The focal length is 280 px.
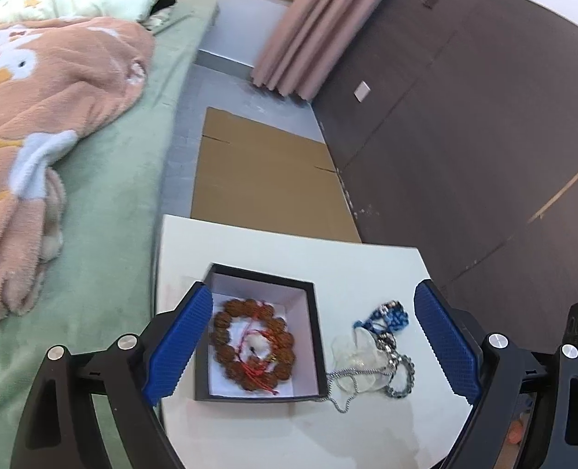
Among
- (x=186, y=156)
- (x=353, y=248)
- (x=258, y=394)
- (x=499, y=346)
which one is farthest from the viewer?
(x=186, y=156)

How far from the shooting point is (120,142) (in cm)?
34.0

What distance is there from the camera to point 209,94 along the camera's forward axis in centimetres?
132.7

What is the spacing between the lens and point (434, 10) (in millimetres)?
868

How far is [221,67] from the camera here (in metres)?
1.493

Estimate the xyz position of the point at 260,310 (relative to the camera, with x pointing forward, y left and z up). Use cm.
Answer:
(28.6, 3.0, -7.9)

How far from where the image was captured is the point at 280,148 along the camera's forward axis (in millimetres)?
1331

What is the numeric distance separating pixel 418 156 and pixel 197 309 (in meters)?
1.055

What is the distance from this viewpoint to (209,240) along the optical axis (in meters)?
0.327

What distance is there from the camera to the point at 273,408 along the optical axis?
0.805 ft

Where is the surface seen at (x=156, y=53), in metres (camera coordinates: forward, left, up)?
(0.506, 0.319, 0.405)

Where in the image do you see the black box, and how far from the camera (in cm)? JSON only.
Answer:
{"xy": [261, 276], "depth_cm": 27.1}

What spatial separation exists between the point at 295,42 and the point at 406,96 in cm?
71.0

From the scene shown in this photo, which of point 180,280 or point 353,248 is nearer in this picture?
point 180,280

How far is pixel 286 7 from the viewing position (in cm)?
123.4

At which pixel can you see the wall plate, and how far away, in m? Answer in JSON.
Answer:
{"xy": [361, 91], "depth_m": 1.308}

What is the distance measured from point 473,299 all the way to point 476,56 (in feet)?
2.822

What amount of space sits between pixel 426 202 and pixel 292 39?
1127mm

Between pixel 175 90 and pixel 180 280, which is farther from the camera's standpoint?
pixel 175 90
